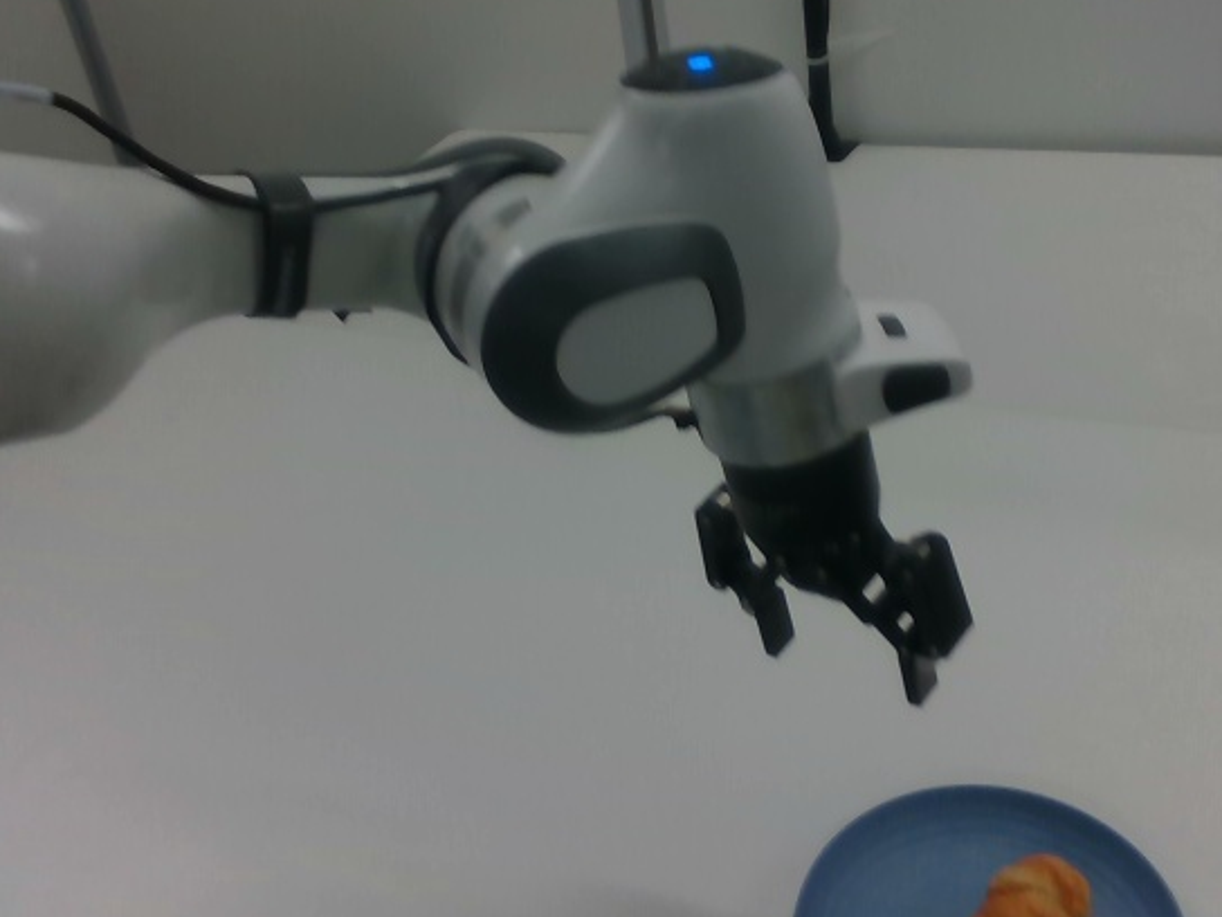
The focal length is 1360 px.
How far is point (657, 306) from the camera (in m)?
0.546
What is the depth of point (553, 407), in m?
0.561
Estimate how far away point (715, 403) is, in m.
0.621
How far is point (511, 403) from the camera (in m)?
0.566
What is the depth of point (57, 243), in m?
0.467
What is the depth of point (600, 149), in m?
0.556
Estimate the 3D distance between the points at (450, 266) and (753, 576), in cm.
25.0
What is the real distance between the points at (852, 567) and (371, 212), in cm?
28.9
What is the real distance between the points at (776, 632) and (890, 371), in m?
0.210
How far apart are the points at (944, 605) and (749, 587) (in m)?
0.119
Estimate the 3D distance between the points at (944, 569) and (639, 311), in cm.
22.3
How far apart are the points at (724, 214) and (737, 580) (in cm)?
26.4
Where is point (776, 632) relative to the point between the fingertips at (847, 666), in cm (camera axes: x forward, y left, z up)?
2.0, 3.7, 1.6
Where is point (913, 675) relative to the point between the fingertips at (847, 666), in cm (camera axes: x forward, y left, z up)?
-4.7, -2.6, 0.3
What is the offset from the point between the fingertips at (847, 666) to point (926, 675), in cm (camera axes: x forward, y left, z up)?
-5.1, -3.2, 0.4
